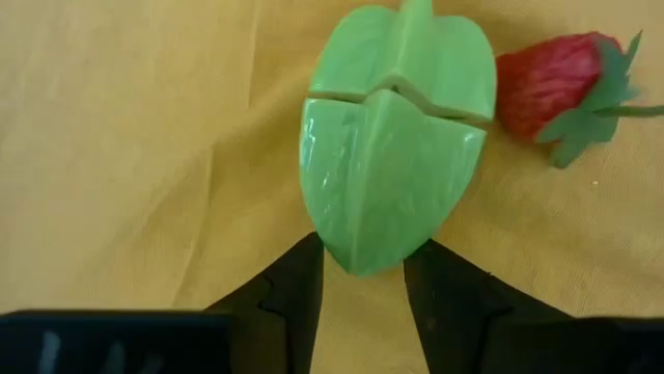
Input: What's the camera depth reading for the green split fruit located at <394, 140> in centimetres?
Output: 7.9 centimeters
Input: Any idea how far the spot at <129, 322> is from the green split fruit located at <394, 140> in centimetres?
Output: 6.2 centimeters
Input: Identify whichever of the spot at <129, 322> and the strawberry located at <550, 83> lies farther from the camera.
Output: the strawberry located at <550, 83>
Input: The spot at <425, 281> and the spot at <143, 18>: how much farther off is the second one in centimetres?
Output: 5.1 centimeters
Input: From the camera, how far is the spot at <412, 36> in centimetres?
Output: 8.2 centimeters
